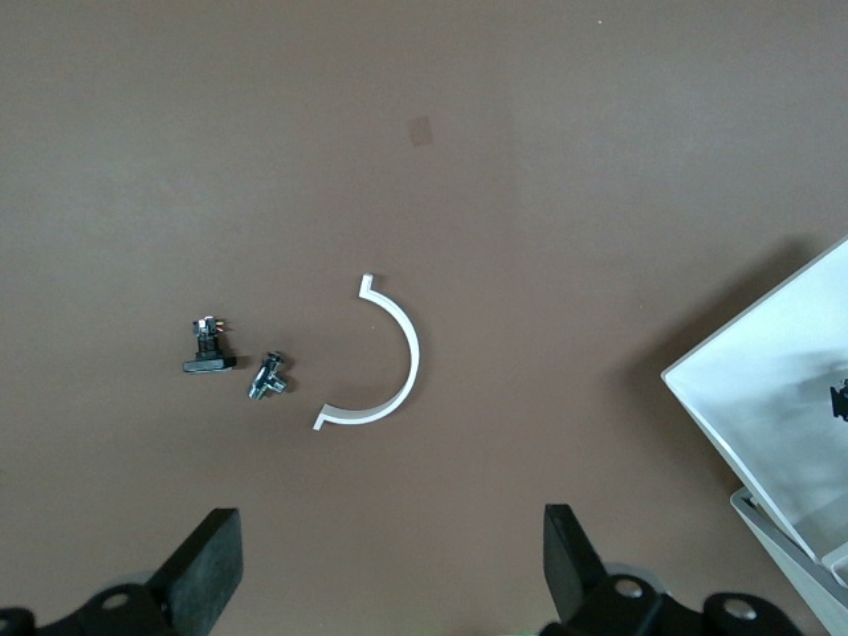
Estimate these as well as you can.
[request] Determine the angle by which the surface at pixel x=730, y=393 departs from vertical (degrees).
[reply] 87
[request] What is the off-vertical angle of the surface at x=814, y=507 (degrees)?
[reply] 3
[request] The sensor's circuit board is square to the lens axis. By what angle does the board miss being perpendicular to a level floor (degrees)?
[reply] 79
